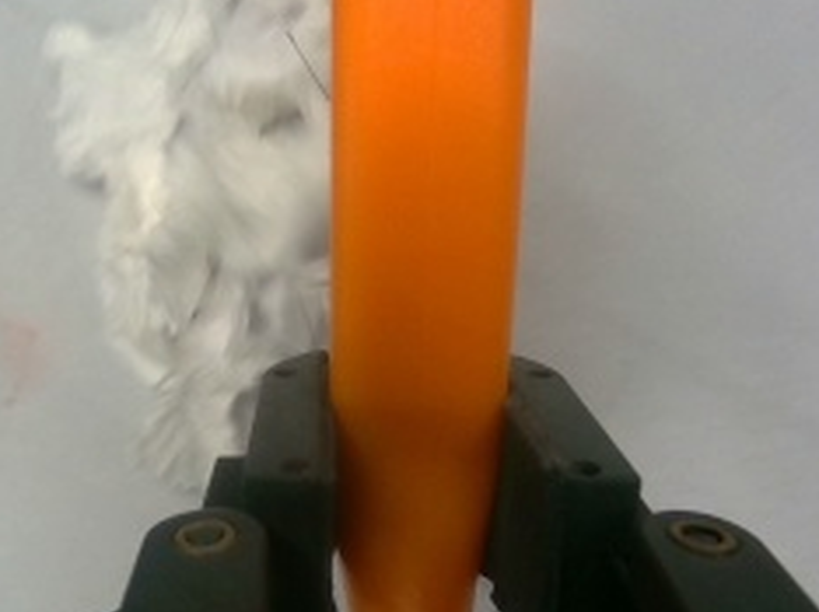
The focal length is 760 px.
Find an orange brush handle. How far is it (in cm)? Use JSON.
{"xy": [435, 8], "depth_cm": 7.8}
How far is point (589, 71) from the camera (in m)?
0.180
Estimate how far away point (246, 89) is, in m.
0.215
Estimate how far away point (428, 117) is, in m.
0.081
